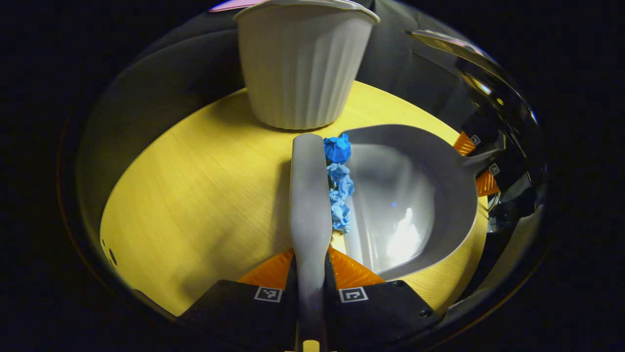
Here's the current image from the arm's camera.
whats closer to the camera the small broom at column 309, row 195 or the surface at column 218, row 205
small broom at column 309, row 195
